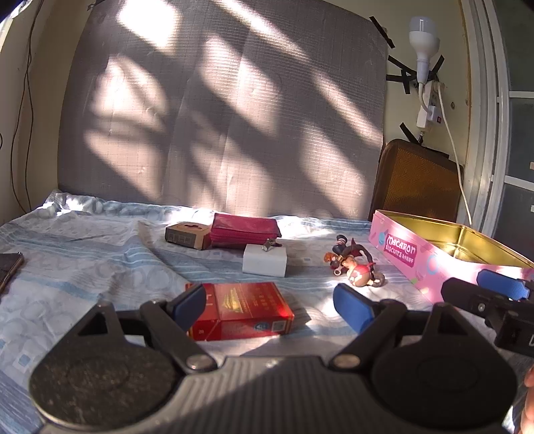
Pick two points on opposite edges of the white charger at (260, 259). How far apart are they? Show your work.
Actual span ≈ 5.4 cm
Edges: (243, 258), (287, 262)
Span in the image = √((287 - 243)² + (262 - 258)²) = 44 px
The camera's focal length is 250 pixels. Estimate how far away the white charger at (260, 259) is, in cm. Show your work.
Distance = focal length · actual span / span in the image = 250 · 5.4 / 44 = 30.7 cm
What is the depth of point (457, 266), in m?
0.246
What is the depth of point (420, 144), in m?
0.560
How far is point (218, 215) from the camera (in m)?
0.369
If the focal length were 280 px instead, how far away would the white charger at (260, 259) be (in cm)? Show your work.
Distance = focal length · actual span / span in the image = 280 · 5.4 / 44 = 34.4 cm
